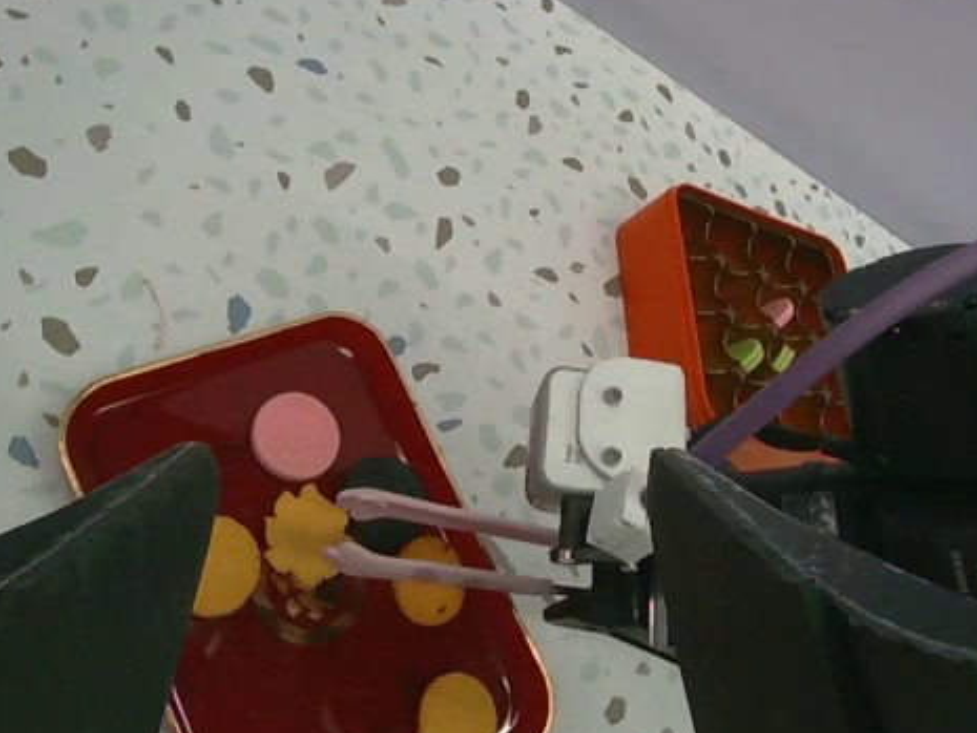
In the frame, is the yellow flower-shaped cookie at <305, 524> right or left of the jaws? Left.
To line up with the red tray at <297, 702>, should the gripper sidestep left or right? Left.
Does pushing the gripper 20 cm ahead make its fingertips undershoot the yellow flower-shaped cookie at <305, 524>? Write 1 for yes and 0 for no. 0
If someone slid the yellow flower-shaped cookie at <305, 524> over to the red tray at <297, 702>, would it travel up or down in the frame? Down.
